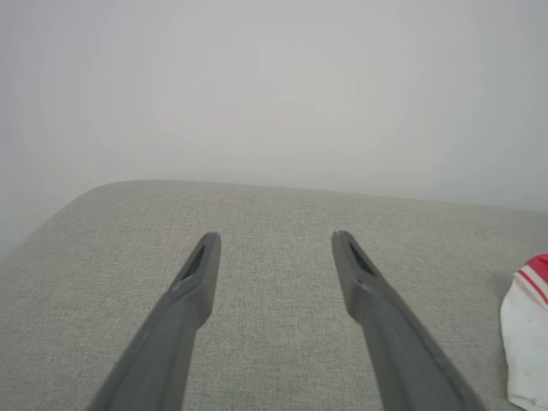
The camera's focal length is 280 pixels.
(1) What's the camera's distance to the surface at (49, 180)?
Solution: 25.2 in
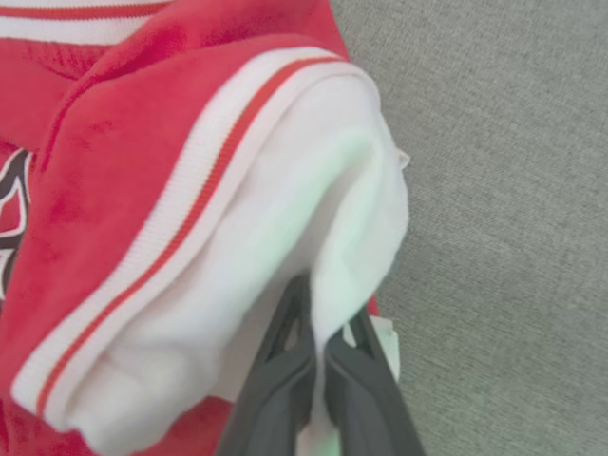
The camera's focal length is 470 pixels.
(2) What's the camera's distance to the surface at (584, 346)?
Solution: 7.1 in
